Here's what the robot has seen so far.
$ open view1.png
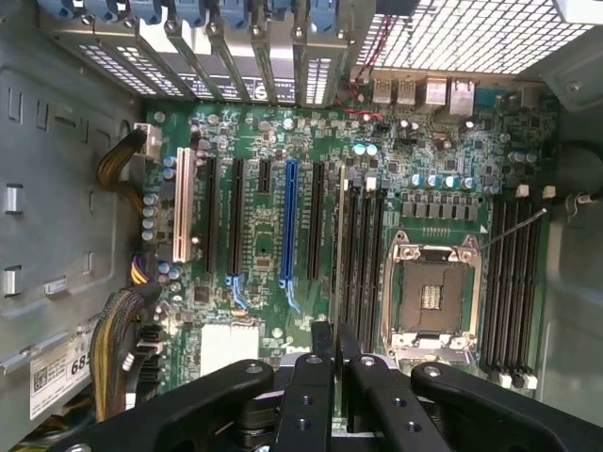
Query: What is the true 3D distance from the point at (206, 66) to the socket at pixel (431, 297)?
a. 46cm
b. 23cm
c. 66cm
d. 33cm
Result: b
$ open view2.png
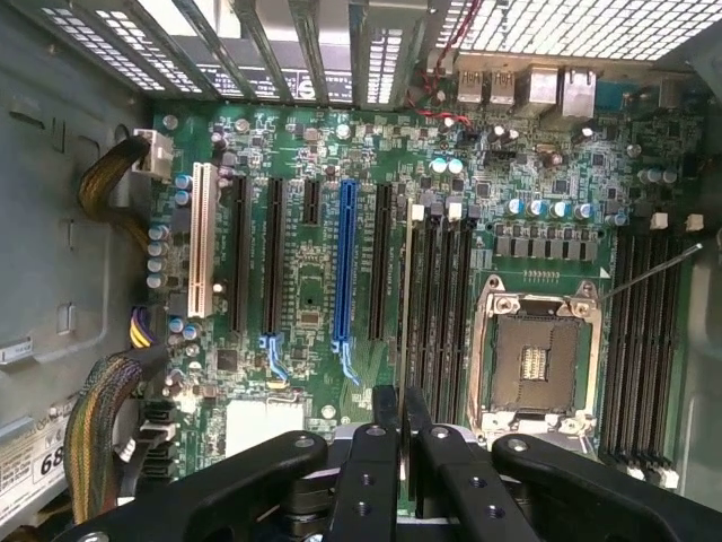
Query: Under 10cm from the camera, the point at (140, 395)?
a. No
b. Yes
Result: a
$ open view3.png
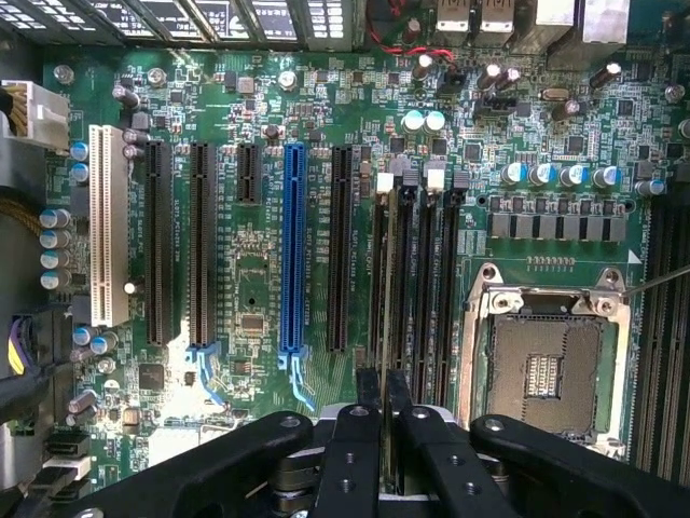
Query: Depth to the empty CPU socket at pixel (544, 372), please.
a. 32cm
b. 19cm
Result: b
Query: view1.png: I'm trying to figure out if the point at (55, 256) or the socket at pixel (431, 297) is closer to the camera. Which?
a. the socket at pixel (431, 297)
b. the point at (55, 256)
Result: b
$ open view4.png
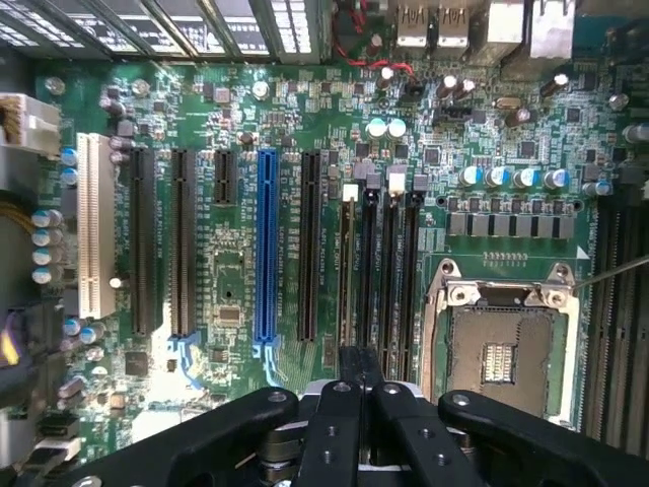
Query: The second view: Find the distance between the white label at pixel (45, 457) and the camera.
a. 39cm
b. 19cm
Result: b
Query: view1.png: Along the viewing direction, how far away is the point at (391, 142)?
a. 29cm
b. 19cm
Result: a
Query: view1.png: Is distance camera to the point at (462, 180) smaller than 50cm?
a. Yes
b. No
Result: a
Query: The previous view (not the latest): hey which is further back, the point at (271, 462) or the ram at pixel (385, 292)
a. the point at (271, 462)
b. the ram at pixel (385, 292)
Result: b
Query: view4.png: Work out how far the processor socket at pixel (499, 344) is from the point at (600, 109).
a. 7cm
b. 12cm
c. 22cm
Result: b
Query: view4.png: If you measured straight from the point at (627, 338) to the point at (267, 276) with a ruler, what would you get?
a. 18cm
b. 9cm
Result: a
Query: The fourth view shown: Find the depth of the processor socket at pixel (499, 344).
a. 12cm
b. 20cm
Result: b
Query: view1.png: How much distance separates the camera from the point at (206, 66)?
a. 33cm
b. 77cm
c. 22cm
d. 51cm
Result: c
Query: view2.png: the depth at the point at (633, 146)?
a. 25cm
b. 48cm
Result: a
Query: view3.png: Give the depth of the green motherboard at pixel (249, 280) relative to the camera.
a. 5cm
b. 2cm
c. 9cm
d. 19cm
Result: d
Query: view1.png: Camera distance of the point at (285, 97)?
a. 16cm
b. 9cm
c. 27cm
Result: c
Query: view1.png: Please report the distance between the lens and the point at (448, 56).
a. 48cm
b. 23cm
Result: b
